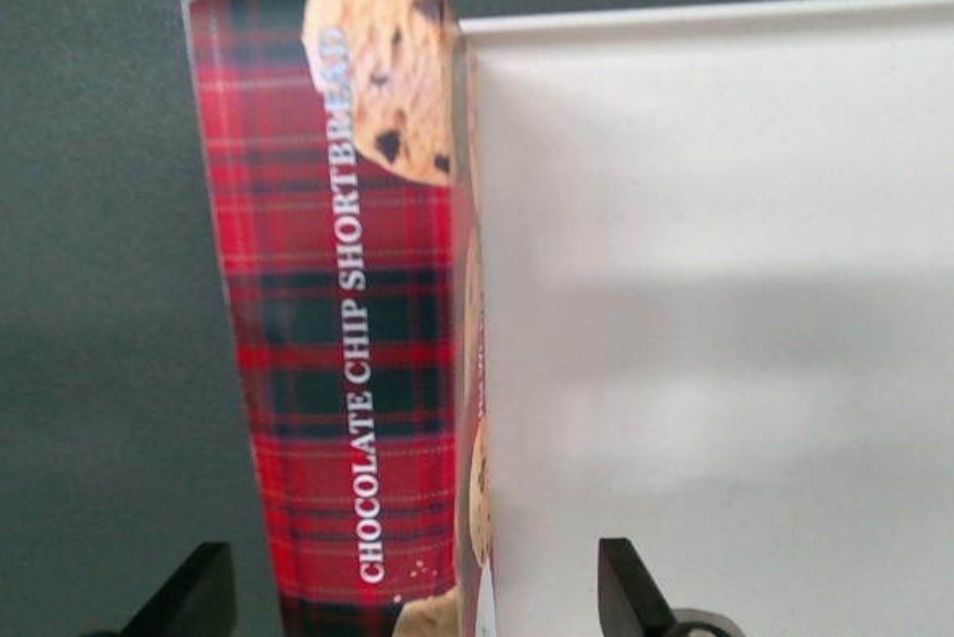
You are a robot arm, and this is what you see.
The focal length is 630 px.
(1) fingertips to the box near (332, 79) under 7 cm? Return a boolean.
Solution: False
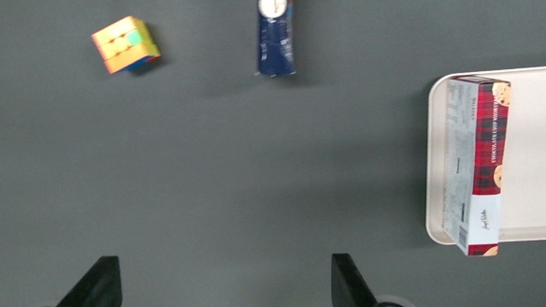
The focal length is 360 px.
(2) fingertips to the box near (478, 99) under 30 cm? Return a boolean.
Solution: False
